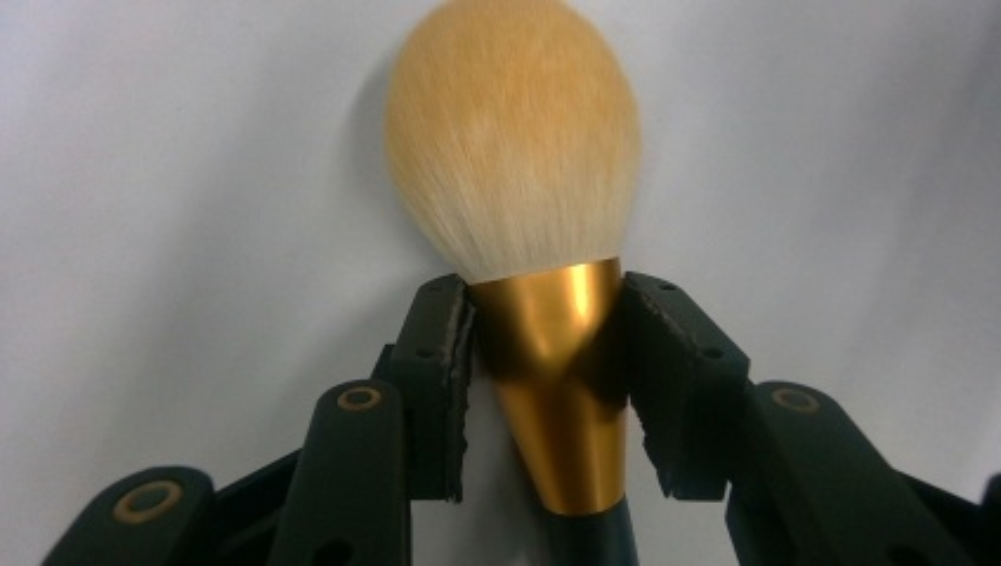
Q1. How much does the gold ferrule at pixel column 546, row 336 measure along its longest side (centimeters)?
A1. ~3.9 cm.

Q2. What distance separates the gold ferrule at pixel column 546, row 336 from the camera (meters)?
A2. ~0.079 m.

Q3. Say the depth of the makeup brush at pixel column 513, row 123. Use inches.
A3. ~2.7 in.

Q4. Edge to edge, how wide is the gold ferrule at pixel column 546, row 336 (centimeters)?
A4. ~2.0 cm.

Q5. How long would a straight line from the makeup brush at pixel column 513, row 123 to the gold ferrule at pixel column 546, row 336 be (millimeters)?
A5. ~32 mm.

